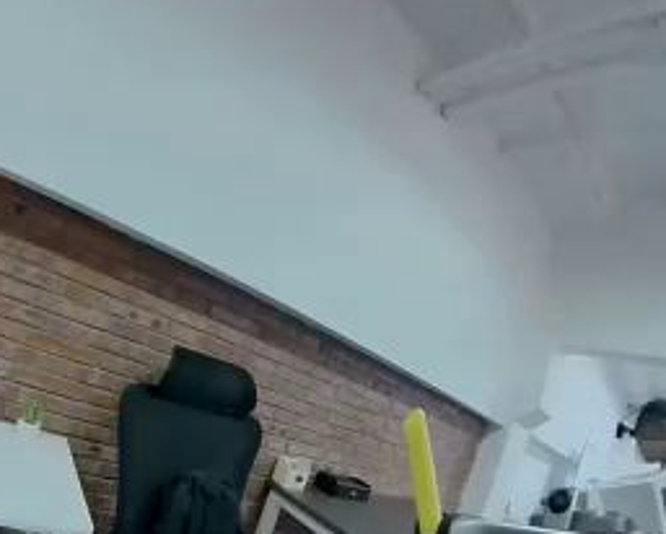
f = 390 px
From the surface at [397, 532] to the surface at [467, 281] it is 1.47 m.
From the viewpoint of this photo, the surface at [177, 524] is 0.85 m away.
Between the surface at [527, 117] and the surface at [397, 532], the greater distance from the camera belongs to the surface at [527, 117].
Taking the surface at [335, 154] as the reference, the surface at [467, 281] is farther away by 0.66 m.
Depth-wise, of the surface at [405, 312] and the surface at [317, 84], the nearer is the surface at [317, 84].
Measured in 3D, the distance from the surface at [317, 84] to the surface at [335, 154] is 0.29 m.
